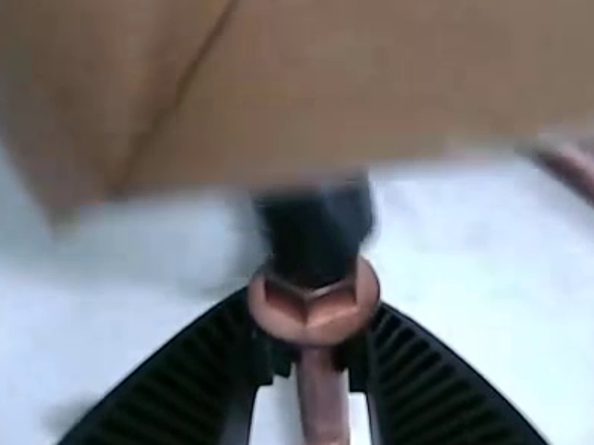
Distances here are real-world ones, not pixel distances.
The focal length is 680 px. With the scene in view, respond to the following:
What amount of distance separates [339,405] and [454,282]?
0.03 m

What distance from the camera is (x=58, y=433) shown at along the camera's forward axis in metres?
0.15

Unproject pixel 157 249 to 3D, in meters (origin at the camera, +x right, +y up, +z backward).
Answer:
(-0.024, -0.005, -0.118)

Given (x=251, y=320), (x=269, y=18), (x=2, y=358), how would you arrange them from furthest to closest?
(x=2, y=358) > (x=251, y=320) > (x=269, y=18)

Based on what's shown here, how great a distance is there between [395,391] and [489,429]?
1.5 cm

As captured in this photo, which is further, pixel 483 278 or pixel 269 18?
pixel 483 278

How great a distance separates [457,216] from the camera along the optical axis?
0.11 meters

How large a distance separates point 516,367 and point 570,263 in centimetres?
2.8

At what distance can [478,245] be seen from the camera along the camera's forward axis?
0.11 meters

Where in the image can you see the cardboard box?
[496,70]

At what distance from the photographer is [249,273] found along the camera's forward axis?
0.393 ft

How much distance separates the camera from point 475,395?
9.8cm

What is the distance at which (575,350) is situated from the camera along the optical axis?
0.420 ft

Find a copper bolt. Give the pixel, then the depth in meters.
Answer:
(318, 424), 0.129 meters

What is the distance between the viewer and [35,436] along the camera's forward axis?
15.5 cm

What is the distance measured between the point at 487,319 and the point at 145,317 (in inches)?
2.48

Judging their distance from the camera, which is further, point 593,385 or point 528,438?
point 593,385

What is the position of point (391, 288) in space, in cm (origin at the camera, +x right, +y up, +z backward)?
(1.7, -1.2, -12.0)

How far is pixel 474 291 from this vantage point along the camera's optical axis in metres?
0.12
